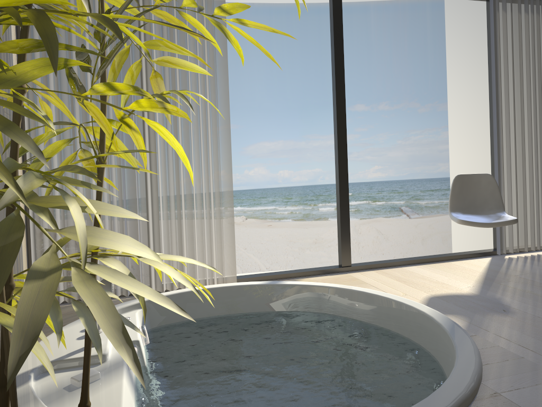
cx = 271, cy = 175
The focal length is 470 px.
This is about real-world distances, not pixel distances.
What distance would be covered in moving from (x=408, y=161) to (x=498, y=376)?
13027 millimetres

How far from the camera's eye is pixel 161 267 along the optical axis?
20.1 inches

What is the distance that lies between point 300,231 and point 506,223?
11091mm

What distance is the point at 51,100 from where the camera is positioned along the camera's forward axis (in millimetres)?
771

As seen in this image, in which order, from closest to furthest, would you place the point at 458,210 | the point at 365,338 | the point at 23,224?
the point at 23,224 < the point at 365,338 < the point at 458,210

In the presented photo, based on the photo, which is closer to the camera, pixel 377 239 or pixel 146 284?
pixel 146 284

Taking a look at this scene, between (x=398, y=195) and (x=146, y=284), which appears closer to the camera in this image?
(x=146, y=284)

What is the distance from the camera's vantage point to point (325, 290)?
2406 mm

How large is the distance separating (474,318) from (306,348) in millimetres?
922

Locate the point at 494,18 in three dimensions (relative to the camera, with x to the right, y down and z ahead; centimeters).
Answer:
(172, -121, 361)

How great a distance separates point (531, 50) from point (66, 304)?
3.83 meters

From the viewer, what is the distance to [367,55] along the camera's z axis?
13.9 meters

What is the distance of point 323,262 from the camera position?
45.9ft

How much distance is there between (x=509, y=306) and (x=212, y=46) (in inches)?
89.4

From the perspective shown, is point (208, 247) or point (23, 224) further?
point (208, 247)

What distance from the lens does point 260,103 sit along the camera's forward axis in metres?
13.7

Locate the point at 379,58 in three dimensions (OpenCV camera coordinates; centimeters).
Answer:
(323, -348, 1390)

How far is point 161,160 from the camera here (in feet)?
9.65

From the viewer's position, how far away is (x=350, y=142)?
1395cm

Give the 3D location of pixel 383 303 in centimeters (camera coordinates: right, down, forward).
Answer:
(52, 60, 218)

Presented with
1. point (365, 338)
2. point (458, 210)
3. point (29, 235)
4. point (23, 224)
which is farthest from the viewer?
point (458, 210)

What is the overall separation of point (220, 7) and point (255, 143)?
43.3 feet

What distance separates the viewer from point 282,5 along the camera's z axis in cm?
1375
